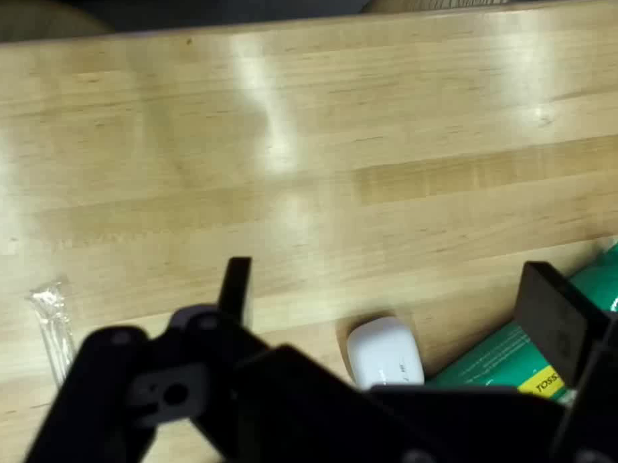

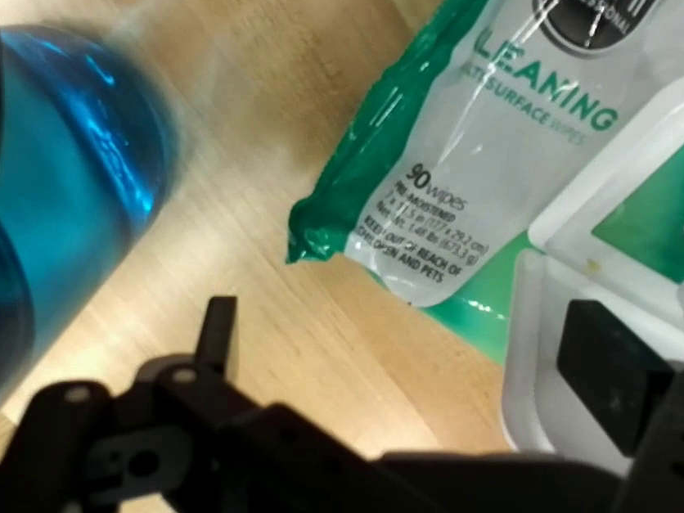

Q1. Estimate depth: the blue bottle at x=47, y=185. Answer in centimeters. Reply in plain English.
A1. As far as I can tell, the blue bottle at x=47, y=185 is 15.3 cm from the camera.

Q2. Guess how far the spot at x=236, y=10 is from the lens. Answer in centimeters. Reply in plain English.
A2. Looking through the camera, the spot at x=236, y=10 is about 20.6 cm away.

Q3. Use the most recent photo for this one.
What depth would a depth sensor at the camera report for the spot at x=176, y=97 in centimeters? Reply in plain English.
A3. From where the picture was taken, the spot at x=176, y=97 is about 22.1 cm away.

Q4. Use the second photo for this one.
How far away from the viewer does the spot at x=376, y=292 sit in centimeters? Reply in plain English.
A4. The depth of the spot at x=376, y=292 is 25.1 cm.

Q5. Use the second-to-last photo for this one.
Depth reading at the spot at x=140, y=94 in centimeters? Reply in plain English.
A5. The estimated depth of the spot at x=140, y=94 from the camera is 29.7 cm.

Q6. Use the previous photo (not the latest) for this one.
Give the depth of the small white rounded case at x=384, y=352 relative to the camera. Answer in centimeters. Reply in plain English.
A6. The depth of the small white rounded case at x=384, y=352 is 33.3 cm.

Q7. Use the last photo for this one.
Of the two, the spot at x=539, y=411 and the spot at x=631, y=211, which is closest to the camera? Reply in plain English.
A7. Of the spot at x=539, y=411 and the spot at x=631, y=211, nearest the camera position is the spot at x=539, y=411.

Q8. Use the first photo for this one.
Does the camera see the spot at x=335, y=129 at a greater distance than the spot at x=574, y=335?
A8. yes

